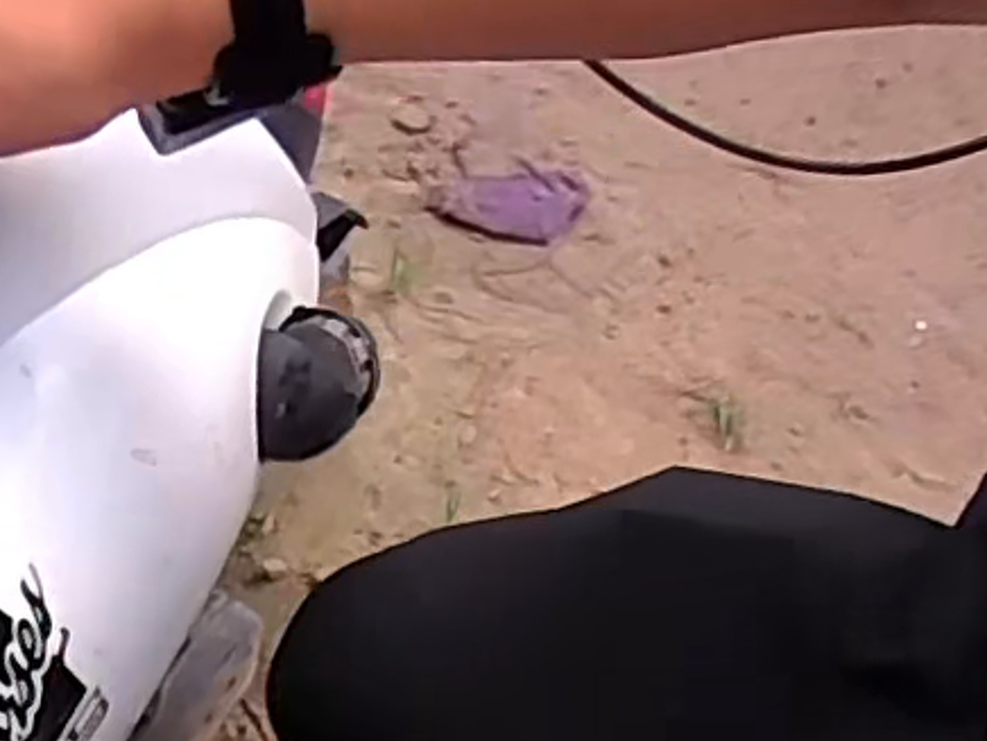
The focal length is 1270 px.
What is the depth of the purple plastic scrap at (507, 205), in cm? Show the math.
Edges: (428, 191), (585, 213)
Actual span ≈ 14.5 cm
Span in the image = √((585 − 428)² + (213 − 191)²) = 159 px
Distance from the camera = focal length × actual span ÷ span in the image = 1270 × 14.5 ÷ 159 = 115.8 cm
